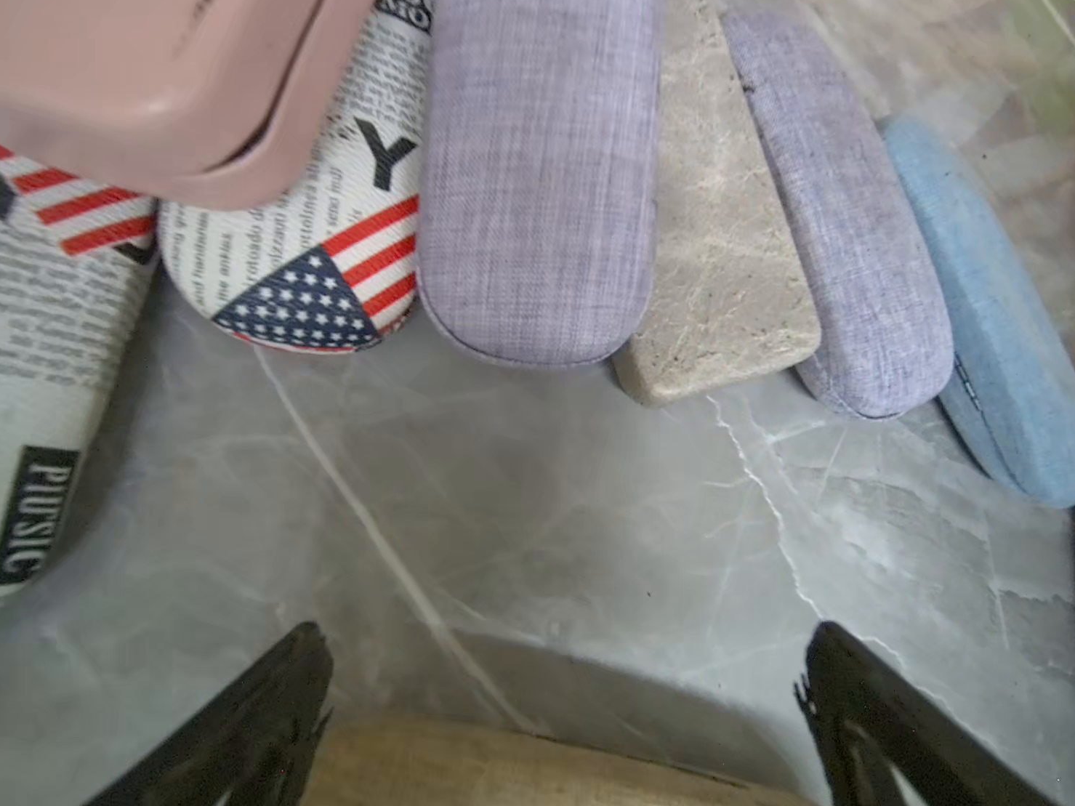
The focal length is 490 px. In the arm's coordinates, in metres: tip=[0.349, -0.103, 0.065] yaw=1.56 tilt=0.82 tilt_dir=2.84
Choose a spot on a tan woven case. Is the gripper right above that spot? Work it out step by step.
Tan woven case: pixel (512, 772)
Where the gripper would land: (511, 614)
Offset right in the picture ≈ -0.004 m
Offset up in the picture ≈ -0.028 m
Picture right, in the arm's axes = (cos(yaw), sin(yaw)) = (cos(1.56), sin(1.56)) = (0.011, 1.000)
Picture up, in the arm's axes = (-sin(yaw), cos(yaw)) = (-1.000, 0.011)
Move = offset right · picture right + offset up · picture up = -0.004 · (0.011, 1.000) + (-0.028) · (-1.000, 0.011) = (0.028, -0.004) m
New position = tip + move = (0.349, -0.103) + (0.028, -0.004) = (0.377, -0.107) m
Length of the move = √(0.028² + (-0.004)²) = 0.028 m
Lined up (within 0.02 m)? 0.028 ≥ 0.02, so no
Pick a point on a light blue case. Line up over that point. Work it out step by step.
Light blue case: pixel (995, 323)
Where the gripper would land: (511, 614)
Offset right in the picture ≈ 0.174 m
Offset up in the picture ≈ 0.093 m
Picture right, in the arm's axes = (cos(yaw), sin(yaw)) = (cos(1.56), sin(1.56)) = (0.011, 1.000)
Picture up, in the arm's axes = (-sin(yaw), cos(yaw)) = (-1.000, 0.011)
Move = offset right · picture right + offset up · picture up = 0.174 · (0.011, 1.000) + 0.093 · (-1.000, 0.011) = (-0.091, 0.175) m
New position = tip + move = (0.349, -0.103) + (-0.091, 0.175) = (0.258, 0.072) m
Length of the move = √((-0.091)² + 0.175²) = 0.197 m
Lined up before moving (within 0.02 m)? 0.197 ≥ 0.02, so no
